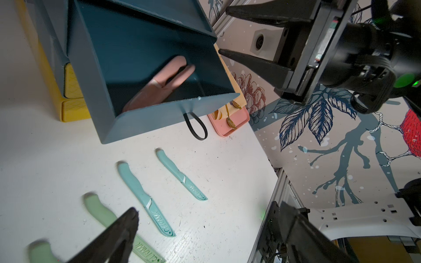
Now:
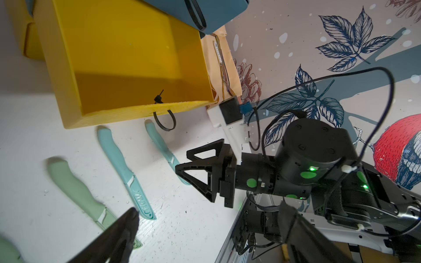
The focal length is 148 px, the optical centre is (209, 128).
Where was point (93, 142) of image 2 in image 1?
[115, 176]
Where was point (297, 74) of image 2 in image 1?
hidden
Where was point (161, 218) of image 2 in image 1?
[180, 235]
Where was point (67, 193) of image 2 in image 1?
[99, 220]
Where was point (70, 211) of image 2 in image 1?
hidden
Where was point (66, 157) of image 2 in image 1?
[96, 191]
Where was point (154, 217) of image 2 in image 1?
[174, 234]
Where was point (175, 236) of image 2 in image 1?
[197, 251]
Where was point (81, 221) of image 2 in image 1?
hidden
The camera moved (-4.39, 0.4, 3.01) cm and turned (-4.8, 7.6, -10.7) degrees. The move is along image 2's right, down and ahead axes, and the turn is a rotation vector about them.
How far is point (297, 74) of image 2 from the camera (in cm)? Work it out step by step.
In image 1: hidden, so can't triangulate
Depth ≈ 60.6 cm
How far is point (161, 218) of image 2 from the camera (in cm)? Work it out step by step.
In image 1: (180, 235)
Lens distortion: small, but non-square pixels can throw off triangulation
Depth ≈ 27.8 cm
